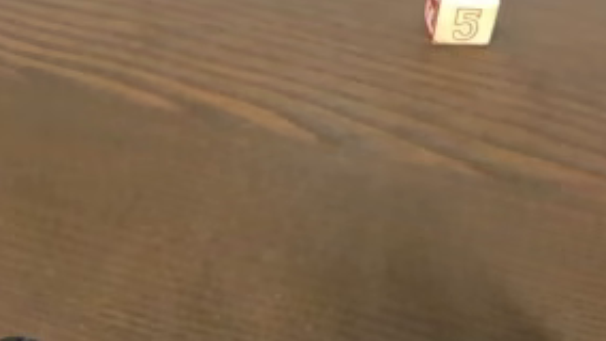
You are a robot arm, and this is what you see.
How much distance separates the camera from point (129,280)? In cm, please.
25.0
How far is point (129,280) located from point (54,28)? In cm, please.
15.7
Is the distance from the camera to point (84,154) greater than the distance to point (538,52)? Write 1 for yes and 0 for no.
0
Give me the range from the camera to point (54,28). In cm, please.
34.7
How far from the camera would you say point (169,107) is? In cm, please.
31.2
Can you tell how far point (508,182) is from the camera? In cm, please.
28.9
